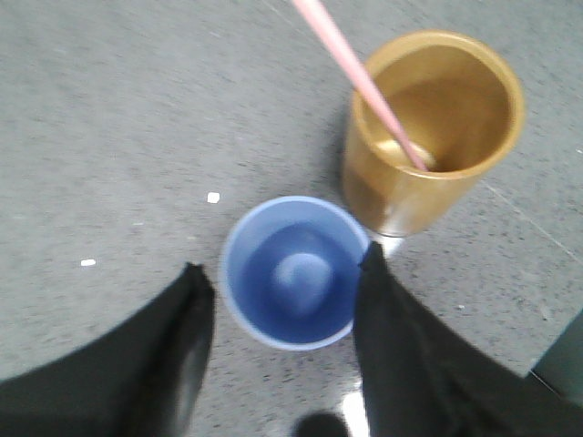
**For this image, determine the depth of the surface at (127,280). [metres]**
0.333 metres

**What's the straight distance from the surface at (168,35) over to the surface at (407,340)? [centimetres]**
37.3 centimetres

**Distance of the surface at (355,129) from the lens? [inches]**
8.7 inches

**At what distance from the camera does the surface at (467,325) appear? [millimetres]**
311 millimetres

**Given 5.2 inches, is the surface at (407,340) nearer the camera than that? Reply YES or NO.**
YES

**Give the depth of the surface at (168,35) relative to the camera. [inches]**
15.4 inches

